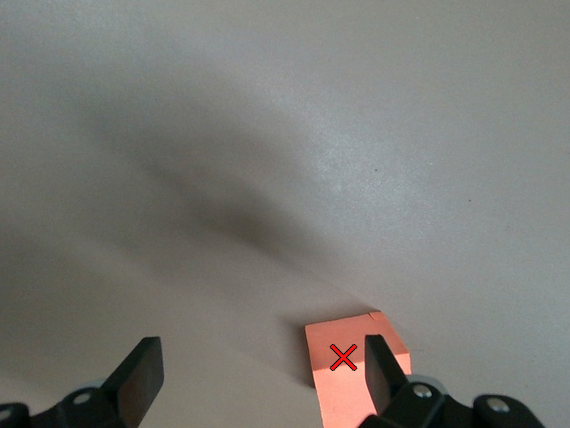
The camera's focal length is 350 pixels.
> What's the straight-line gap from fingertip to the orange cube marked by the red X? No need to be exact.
The fingertips are 81 millimetres from the orange cube marked by the red X.
